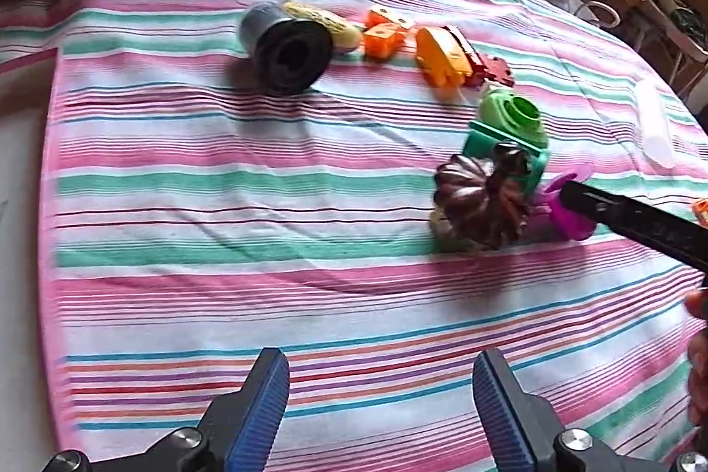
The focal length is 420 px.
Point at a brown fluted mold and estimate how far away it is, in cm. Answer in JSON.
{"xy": [479, 192], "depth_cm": 22.9}
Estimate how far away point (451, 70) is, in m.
0.319
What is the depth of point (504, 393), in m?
0.096
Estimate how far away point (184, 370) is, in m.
0.164
